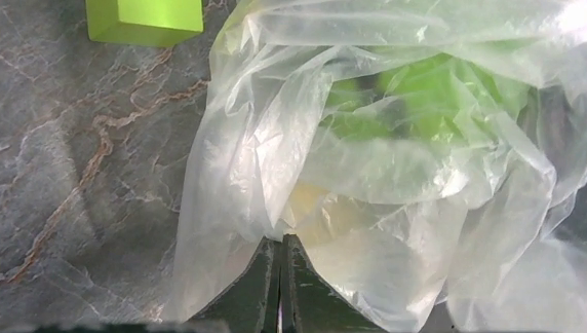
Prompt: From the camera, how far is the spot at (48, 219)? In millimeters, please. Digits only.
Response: 122

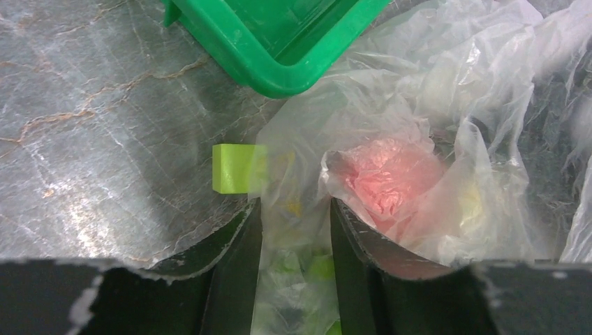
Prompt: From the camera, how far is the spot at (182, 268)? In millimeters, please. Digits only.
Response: 69

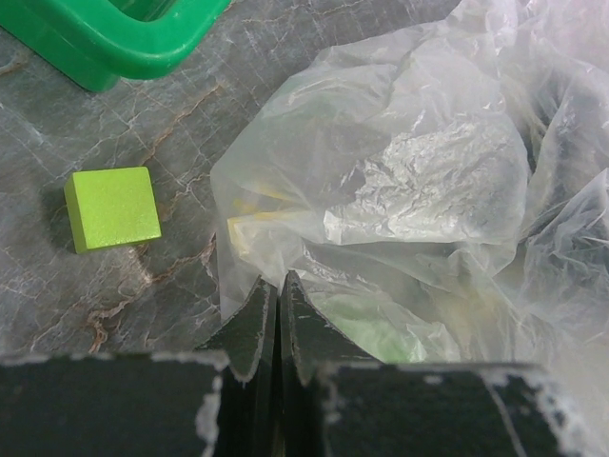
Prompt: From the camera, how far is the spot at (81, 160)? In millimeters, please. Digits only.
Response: 148

